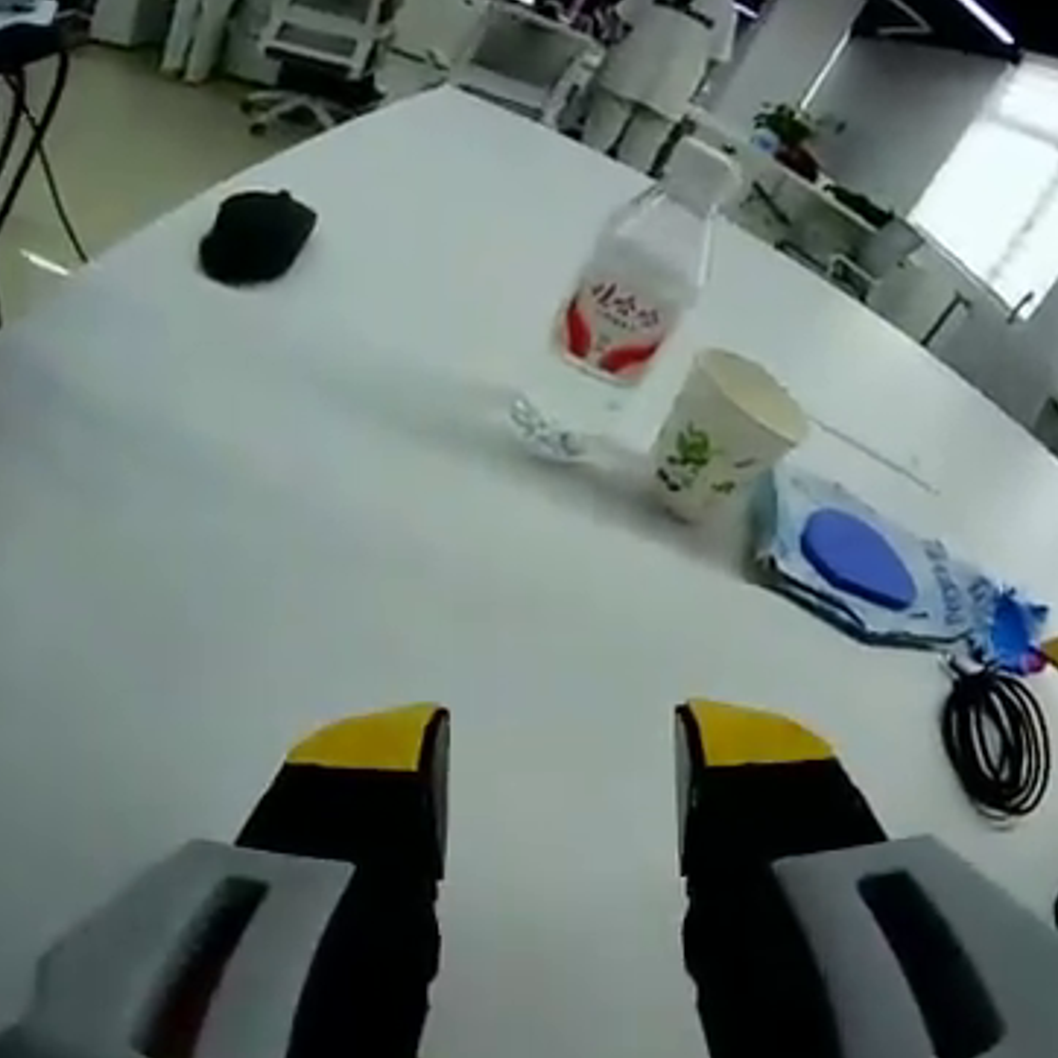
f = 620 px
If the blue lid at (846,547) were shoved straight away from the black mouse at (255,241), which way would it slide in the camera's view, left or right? right
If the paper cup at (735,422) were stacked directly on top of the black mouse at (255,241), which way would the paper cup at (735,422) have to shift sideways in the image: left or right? left
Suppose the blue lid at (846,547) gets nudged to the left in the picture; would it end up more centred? yes
